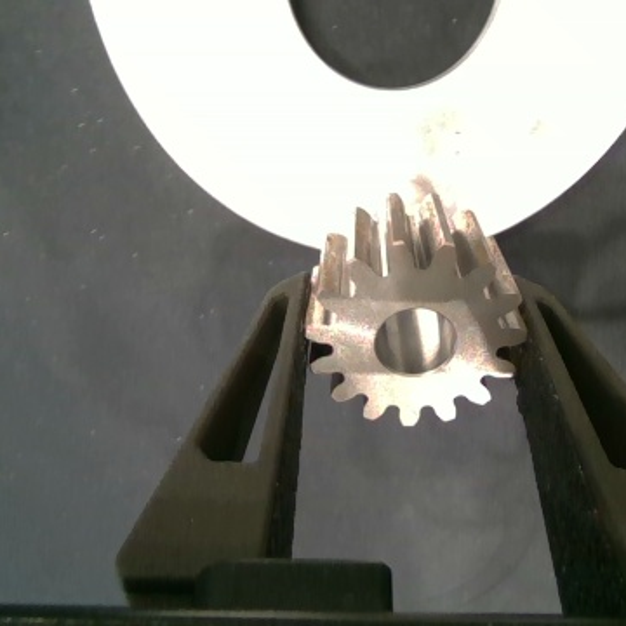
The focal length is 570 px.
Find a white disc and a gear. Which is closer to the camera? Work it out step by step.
White disc: pixel (299, 141), depth ≈ 14.5 cm
Gear: pixel (412, 313), depth ≈ 11.3 cm
Depths: 11.3 < 14.5
Closer: gear
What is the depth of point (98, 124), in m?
0.15
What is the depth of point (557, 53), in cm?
13.9
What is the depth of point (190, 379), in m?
0.18
